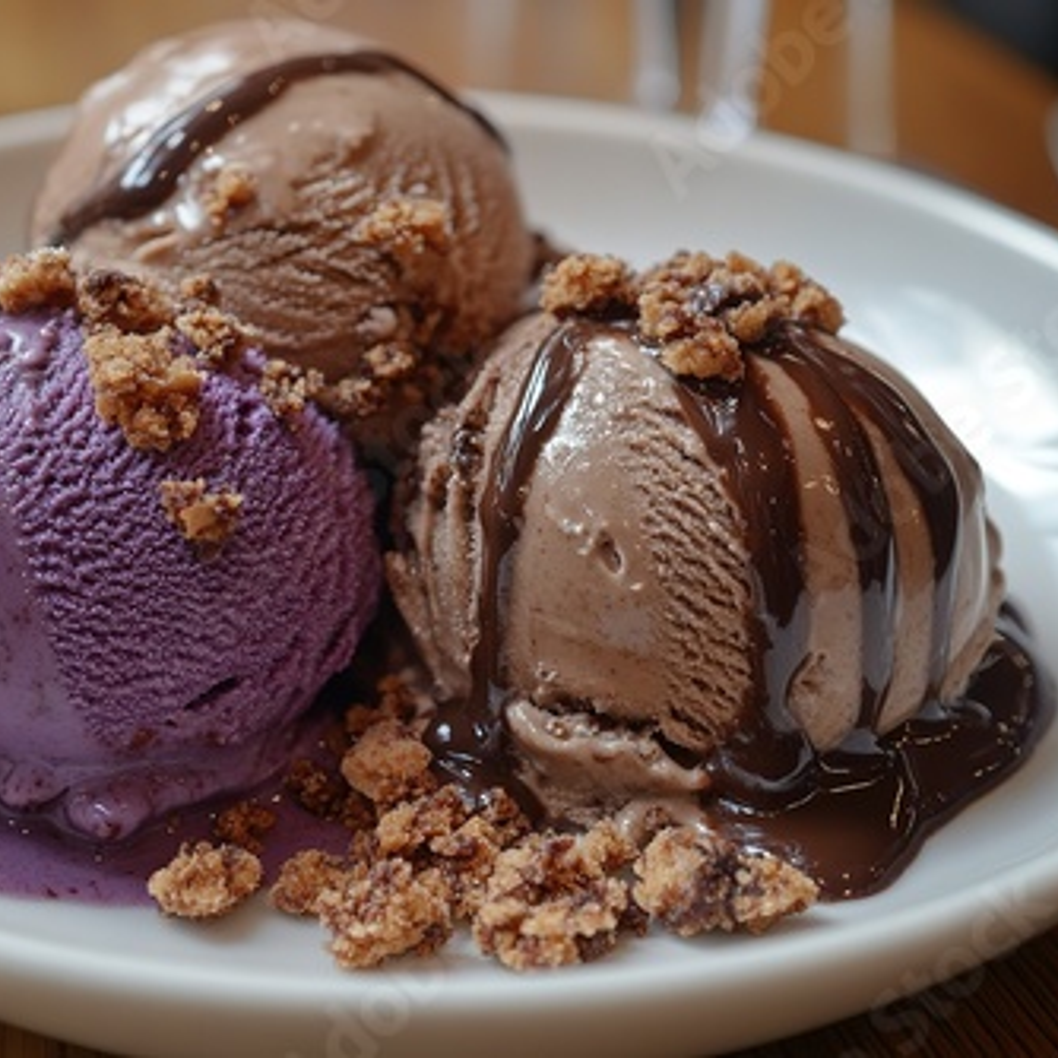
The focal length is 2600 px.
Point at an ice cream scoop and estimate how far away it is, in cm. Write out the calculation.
Position in the image: (695, 552)
Endpoints: (410, 489), (993, 622)
Apparent span = √((993 - 410)² + (622 - 489)²) = 598 px
True span ≈ 5.9 cm
Distance from the camera = focal length · true span / apparent span = 2600 · 5.9 / 598 = 25.7 cm
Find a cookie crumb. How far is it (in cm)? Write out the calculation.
Position in the image: (723, 308)
Endpoints: (638, 318), (834, 299)
Apparent span = √((834 - 638)² + (318 - 299)²) = 197 px
True span ≈ 2.0 cm
Distance from the camera = focal length · true span / apparent span = 2600 · 2.0 / 197 = 26.4 cm
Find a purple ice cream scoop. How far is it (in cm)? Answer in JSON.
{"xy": [55, 581], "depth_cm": 25.5}
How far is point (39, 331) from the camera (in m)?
0.26
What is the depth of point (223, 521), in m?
0.26
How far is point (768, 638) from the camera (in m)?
0.25
